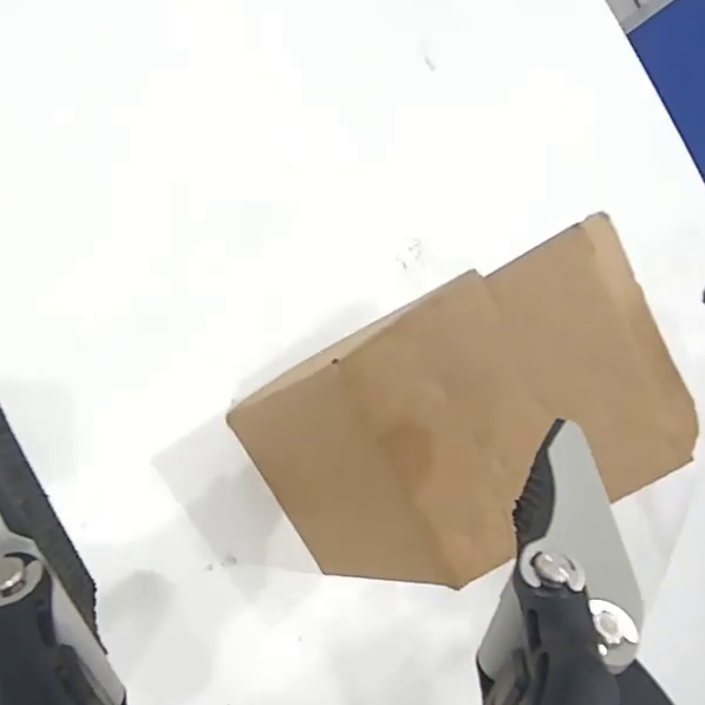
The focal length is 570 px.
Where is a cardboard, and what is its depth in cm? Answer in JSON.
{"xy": [399, 441], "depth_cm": 16.6}
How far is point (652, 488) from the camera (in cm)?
38.7
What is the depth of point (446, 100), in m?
0.343
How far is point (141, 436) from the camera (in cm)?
21.0
